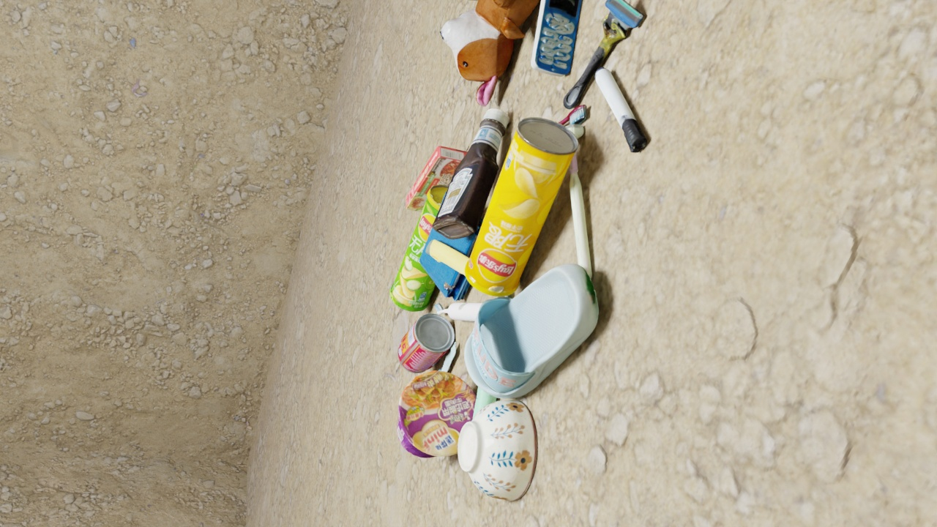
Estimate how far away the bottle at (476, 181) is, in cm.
93.0
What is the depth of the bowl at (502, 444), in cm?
77.5
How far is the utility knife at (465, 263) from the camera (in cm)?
92.9
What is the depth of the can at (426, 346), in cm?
104.2
